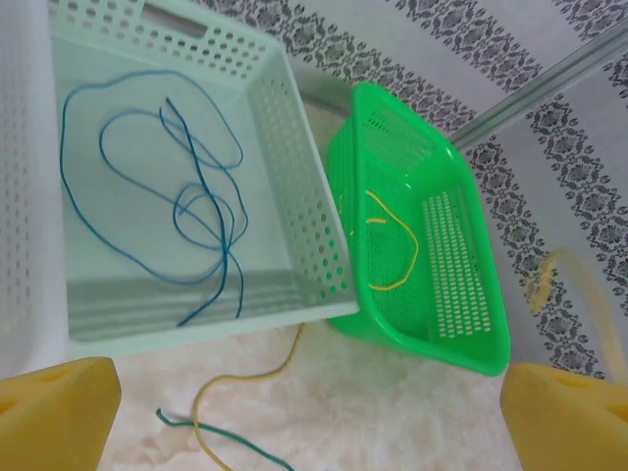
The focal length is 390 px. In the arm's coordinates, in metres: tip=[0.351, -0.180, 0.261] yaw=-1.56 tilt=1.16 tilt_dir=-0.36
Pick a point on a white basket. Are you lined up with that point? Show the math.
White basket: pixel (290, 252)
Spot straight below the gripper: (74, 444)
Offset right in the picture: about 0.160 m
Offset up in the picture: about 0.202 m
Picture right, in the arm's axes = (cos(yaw), sin(yaw)) = (cos(-1.56), sin(-1.56)) = (0.011, -1.000)
Picture up, in the arm's axes = (-sin(yaw), cos(yaw)) = (1.000, 0.011)
Move = offset right * picture right + offset up * picture up = 0.160 * (0.011, -1.000) + 0.202 * (1.000, 0.011) = (0.204, -0.158) m
Target = tip + move = (0.351, -0.180) + (0.204, -0.158) = (0.555, -0.338) m
Length of the move = sqrt(0.204^2 + (-0.158)^2) = 0.258 m
Lined up (within 0.02 m)? 0.258 >= 0.02, so no
